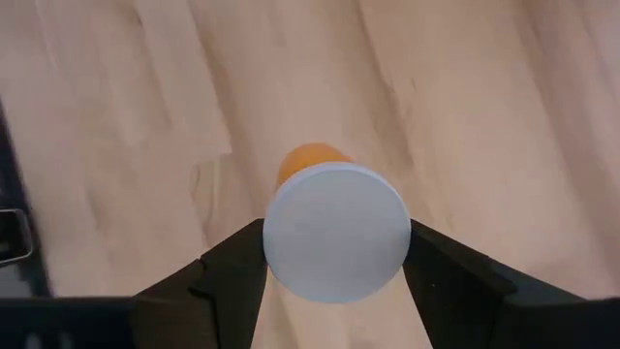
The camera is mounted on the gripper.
<question>I'd like the distance from the camera to the white cap.</question>
<answer>Approximately 0.087m.</answer>
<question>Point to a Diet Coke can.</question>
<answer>Diet Coke can not visible.</answer>
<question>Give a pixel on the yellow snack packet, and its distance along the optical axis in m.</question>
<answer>No yellow snack packet in this image.</answer>
